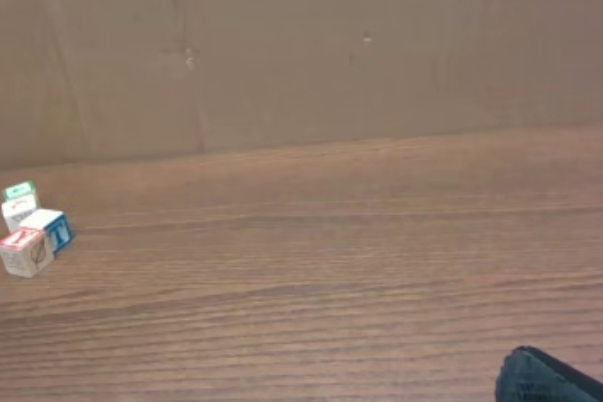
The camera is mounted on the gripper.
Gust hitting the owl cube at pixel 45,220 on its outward-facing side: would it move left or right in the photo?
Answer:
right
If the gripper and the owl cube at pixel 45,220 were listed in the camera's left-to-right order, would the owl cube at pixel 45,220 come first?
Answer:
yes
